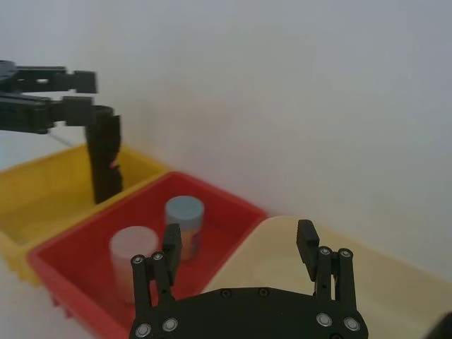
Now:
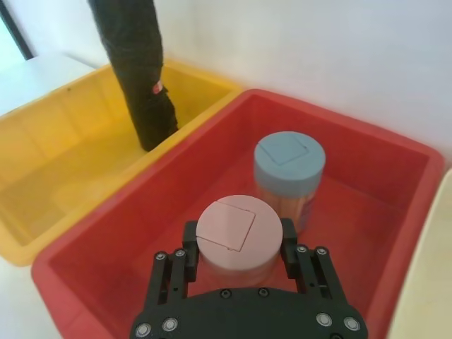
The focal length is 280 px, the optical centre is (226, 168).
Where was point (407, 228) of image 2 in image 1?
[237, 245]
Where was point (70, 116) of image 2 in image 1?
[45, 176]
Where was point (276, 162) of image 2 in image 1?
[177, 210]
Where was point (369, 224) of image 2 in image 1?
hidden
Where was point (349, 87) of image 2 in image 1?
[226, 175]
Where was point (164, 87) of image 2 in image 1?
[118, 164]
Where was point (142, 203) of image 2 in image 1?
[96, 230]
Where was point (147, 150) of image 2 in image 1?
[98, 203]
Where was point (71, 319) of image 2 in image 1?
[53, 279]
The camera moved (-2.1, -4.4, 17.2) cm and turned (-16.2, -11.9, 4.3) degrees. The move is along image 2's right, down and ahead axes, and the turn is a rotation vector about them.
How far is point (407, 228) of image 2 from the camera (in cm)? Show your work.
In image 1: (237, 245)
Lens distortion: small
Corrected for the turn = (237, 245) rotated by (16.2, 11.9, -4.3) degrees = (298, 162)
Disparity in x = 298 - 407 = -109 px
Pixels from centre = 298 - 226 = 72 px
Depth = (focal length × move right - pixels from centre × move ahead) / disparity = (280 × (-2.1) - 72 × 17.2) / (-109) = (-588 - 1238.4) / (-109) = -1826.4 / (-109) = 16.8 cm
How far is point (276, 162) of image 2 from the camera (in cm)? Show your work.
In image 1: (177, 210)
Lens distortion: small
Corrected for the turn = (177, 210) rotated by (16.2, 11.9, -4.3) degrees = (236, 131)
Disparity in x = 236 - 276 = -40 px
Pixels from centre = 236 - 226 = 10 px
Depth = (focal length × move right - pixels from centre × move ahead) / disparity = (280 × (-2.1) - 10 × 17.2) / (-40) = (-588 - 172) / (-40) = -760 / (-40) = 19.0 cm
